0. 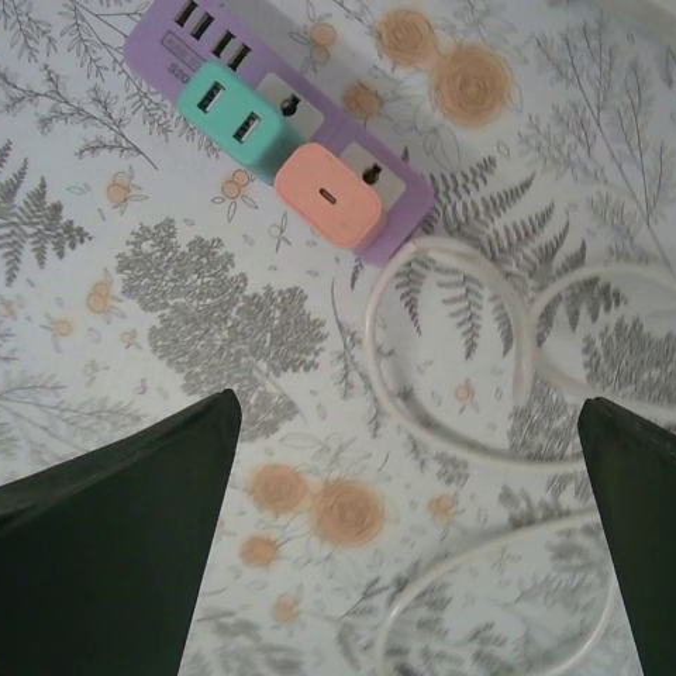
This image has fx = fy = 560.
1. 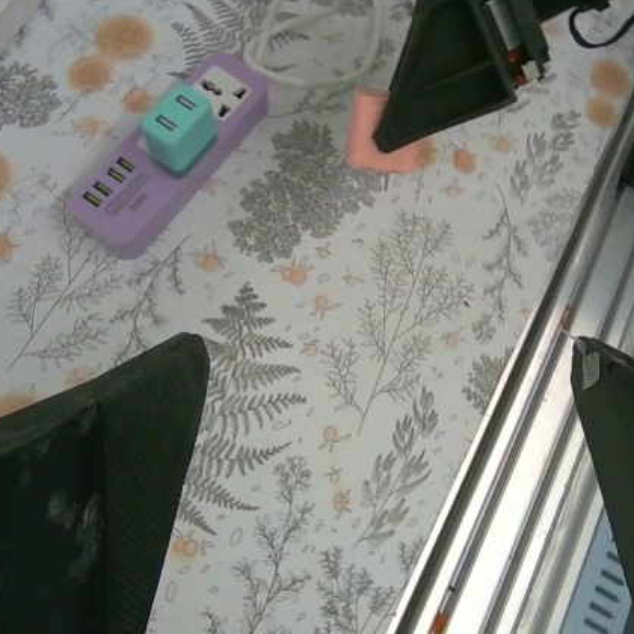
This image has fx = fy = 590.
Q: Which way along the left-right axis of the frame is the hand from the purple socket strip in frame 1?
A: right
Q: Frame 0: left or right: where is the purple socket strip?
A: left
